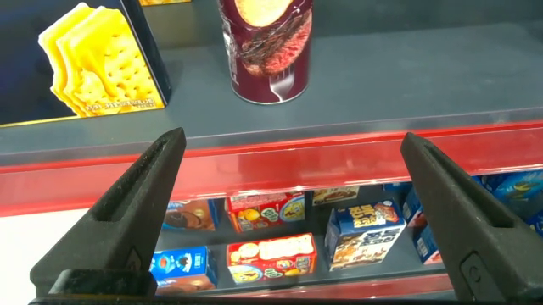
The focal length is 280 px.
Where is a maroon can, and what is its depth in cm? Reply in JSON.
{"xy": [266, 24], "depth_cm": 17.2}
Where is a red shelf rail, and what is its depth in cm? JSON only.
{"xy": [351, 159], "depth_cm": 20.2}
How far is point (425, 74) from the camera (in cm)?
23.6
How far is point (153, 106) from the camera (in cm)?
22.0
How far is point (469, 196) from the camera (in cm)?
8.9
